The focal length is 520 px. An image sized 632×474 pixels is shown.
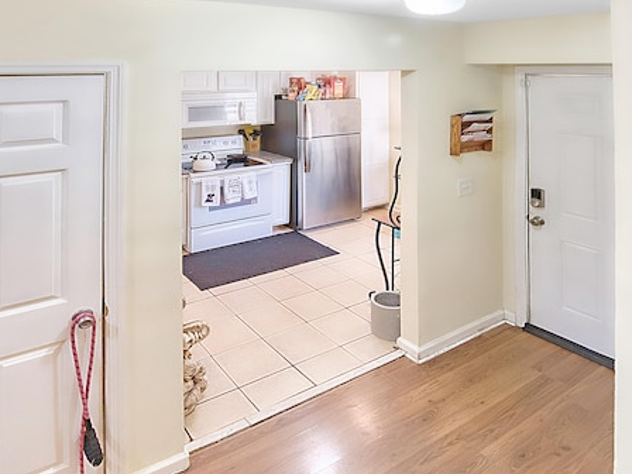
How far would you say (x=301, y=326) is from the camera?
4.02 metres

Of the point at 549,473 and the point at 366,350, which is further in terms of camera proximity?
the point at 366,350

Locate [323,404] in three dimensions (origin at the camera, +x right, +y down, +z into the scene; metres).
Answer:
(0.04, 0.97, 3.00)

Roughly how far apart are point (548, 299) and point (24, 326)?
130 inches

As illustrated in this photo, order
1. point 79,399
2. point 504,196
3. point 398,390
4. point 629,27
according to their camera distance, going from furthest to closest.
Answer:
1. point 504,196
2. point 398,390
3. point 79,399
4. point 629,27

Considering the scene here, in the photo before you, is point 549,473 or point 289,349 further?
point 289,349

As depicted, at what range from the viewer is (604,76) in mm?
3168

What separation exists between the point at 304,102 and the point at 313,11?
3.63m

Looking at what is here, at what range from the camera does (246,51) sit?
2368 millimetres

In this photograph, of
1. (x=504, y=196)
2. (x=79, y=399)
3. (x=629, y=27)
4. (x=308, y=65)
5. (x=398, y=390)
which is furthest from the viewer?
(x=504, y=196)

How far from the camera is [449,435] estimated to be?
2.73 m

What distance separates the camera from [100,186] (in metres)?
2.06

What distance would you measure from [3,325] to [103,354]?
42 cm

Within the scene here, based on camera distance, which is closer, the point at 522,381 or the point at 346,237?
the point at 522,381

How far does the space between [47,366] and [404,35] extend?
2498 mm

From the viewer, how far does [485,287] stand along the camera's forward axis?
3850mm

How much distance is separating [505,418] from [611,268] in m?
1.23

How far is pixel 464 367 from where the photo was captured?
339 cm

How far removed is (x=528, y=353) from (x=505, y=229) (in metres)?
0.89

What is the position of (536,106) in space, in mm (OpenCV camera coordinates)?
(1449, -858, 3560)

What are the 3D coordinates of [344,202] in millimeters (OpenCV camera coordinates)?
(364, -442, 6764)

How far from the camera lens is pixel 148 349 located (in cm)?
227

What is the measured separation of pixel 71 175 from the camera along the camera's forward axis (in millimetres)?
1987
